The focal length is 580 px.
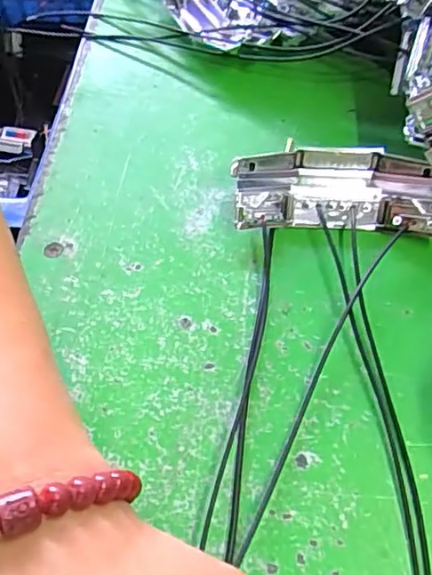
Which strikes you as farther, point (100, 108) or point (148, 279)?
point (100, 108)

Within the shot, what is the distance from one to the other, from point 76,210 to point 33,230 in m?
0.024

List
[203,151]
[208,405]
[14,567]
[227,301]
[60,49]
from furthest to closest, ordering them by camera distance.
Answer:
[60,49], [203,151], [227,301], [208,405], [14,567]

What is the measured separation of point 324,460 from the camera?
225 mm

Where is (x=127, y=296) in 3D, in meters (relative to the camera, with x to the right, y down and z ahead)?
(-0.041, 0.004, 0.269)

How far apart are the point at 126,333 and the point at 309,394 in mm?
84

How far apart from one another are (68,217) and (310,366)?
14.3 centimetres

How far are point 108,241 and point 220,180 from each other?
6.7 cm

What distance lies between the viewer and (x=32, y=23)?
904 mm

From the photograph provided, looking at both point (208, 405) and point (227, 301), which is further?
point (227, 301)

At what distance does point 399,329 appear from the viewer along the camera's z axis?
0.256 m

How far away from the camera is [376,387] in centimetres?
24.2

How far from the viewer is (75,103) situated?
1.112 ft

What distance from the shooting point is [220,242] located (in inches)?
11.17

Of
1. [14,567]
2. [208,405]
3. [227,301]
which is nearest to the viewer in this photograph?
[14,567]

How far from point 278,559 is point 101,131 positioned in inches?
9.44

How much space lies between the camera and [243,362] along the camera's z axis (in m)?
0.249

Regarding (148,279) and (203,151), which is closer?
(148,279)

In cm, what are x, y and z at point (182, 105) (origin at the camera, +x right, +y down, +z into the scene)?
(-1.9, -10.4, 33.5)

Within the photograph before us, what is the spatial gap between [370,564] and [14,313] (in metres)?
0.150

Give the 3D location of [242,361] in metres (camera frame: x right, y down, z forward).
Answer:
(0.011, 0.032, 0.249)

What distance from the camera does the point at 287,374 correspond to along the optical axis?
24.5 centimetres

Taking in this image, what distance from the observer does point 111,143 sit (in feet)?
1.065
